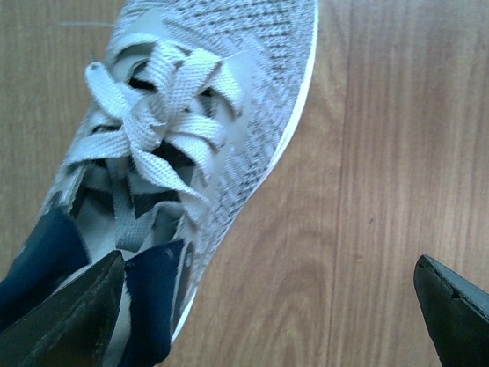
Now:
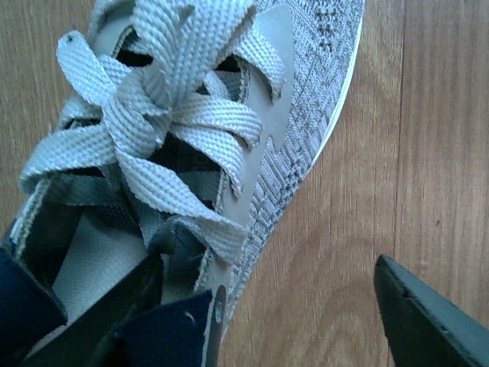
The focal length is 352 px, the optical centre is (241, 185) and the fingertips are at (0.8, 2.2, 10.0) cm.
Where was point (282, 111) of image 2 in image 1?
[242, 126]
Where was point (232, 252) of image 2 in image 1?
[201, 218]
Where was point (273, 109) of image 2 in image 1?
[235, 124]
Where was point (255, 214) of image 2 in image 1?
[219, 199]
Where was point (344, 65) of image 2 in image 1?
[294, 93]
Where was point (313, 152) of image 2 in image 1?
[268, 157]
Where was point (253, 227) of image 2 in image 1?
[218, 210]
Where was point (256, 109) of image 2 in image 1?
[223, 124]
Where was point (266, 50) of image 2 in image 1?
[230, 84]
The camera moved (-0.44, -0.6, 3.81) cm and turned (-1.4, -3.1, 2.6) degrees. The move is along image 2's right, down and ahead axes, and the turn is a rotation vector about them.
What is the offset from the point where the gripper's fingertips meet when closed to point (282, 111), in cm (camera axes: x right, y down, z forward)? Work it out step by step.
In image 1: (242, 126)
Lens distortion: small
Without the rotation = (242, 126) rotated by (1.4, 3.1, -2.6) degrees = (258, 117)
Disparity in x = 258 - 282 = -24 px
Pixels from centre = 258 - 241 = 17 px
Depth = (focal length * move right - pixels from centre * move ahead) / disparity = (352 * (-0.44) - 17 * 3.81) / (-24) = (-154.88 - 64.77) / (-24) = -219.65 / (-24) = 9.2 cm
Right of the camera = (x - centre x) * depth / focal length = (282 - 241) * 9.2 / 352 = 1.1 cm
Down from the camera = (y - centre y) * depth / focal length = (111 - 185) * 9.2 / 352 = -1.9 cm
From the fingertips = (right, down, depth) - fingertips = (1.1, -1.9, 9.2) - (0.8, 2.2, 10.0) = (0.3, -4.1, -0.8) cm
Between the fingers? no
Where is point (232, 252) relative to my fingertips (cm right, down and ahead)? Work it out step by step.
In image 1: (201, 218)
Lens distortion: small
Without the rotation = (201, 218) rotated by (1.4, 3.1, -2.6) degrees = (222, 211)
Disparity in y = 211 - 252 = -41 px
Pixels from centre = 211 - 185 = 26 px
Depth = (focal length * move down - pixels from centre * move ahead) / disparity = (352 * (-0.6) - 26 * 3.81) / (-41) = (-211.2 - 99.06) / (-41) = -310.26 / (-41) = 7.6 cm
Right of the camera = (x - centre x) * depth / focal length = (232 - 241) * 7.6 / 352 = -0.2 cm
Down from the camera = (y - centre y) * depth / focal length = (252 - 185) * 7.6 / 352 = 1.4 cm
From the fingertips = (right, down, depth) - fingertips = (-0.2, 1.4, 7.6) - (0.8, 2.2, 10.0) = (-1.0, -0.8, -2.4) cm
Between the fingers? no
